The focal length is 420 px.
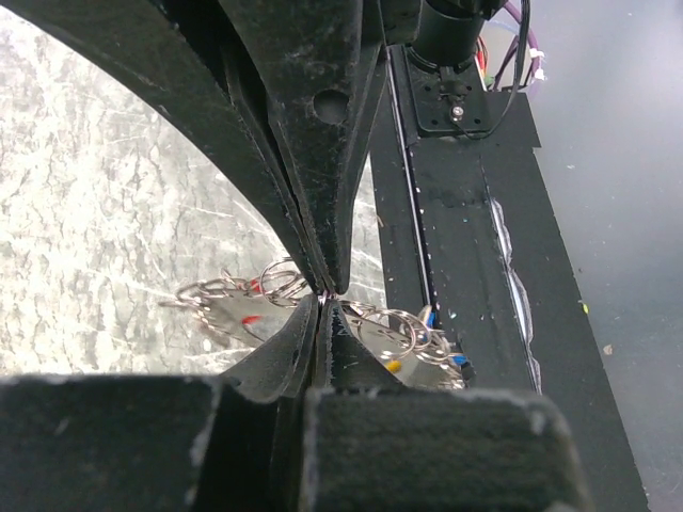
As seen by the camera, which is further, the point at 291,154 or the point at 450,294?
the point at 450,294

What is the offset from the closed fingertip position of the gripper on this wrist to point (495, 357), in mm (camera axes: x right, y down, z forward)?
(120, 55, 155)

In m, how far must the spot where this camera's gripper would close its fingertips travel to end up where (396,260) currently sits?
0.194

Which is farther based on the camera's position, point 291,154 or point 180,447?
point 291,154

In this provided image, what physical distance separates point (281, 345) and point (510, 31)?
46.3cm

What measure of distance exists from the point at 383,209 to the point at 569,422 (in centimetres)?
20.8

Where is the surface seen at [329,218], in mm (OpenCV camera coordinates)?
(-3, -11, 109)

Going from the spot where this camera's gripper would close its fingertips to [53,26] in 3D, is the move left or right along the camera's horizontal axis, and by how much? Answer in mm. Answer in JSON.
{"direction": "left", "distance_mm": 36}

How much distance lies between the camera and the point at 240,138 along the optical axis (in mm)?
87

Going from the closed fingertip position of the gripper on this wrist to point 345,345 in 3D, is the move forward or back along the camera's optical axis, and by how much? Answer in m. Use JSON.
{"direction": "back", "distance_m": 0.049}

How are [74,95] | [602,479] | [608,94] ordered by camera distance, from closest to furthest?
[602,479]
[74,95]
[608,94]

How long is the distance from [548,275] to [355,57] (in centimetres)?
31.1

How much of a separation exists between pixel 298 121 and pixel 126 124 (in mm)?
357

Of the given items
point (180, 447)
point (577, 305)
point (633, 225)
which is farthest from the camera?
point (633, 225)

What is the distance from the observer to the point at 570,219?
35.2 centimetres

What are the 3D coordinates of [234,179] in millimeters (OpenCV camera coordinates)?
(-25, -19, 99)

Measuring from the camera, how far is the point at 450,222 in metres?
0.347

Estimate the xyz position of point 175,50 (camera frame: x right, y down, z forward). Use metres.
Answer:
(-0.026, -0.032, 0.065)

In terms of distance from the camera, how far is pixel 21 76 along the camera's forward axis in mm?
388

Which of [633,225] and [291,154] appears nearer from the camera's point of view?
[291,154]

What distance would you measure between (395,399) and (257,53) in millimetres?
58

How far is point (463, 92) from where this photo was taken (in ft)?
1.280

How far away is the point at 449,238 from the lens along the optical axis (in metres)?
0.341

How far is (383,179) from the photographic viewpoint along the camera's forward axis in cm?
36.5

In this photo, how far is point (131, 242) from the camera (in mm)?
328

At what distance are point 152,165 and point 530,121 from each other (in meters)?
0.347

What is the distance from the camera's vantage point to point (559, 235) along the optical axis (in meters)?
0.345
